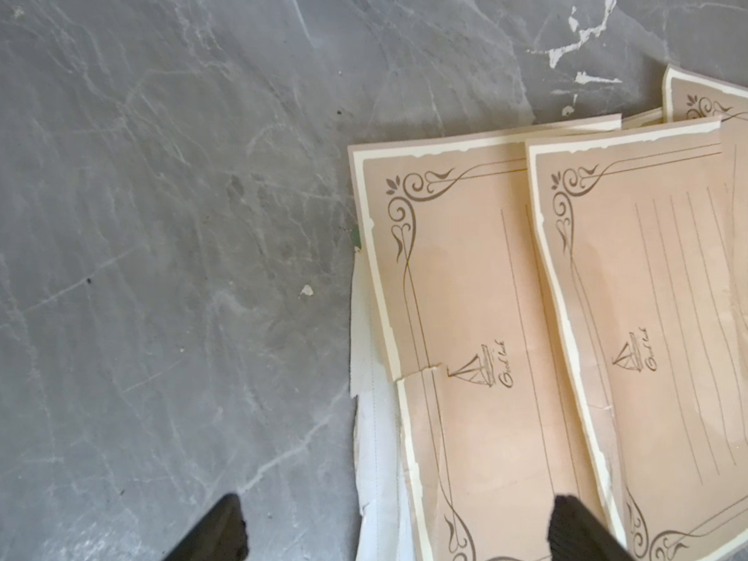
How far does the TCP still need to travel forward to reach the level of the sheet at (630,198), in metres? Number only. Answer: 0.126
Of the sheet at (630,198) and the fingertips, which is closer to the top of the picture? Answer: the sheet at (630,198)
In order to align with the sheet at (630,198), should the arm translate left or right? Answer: right
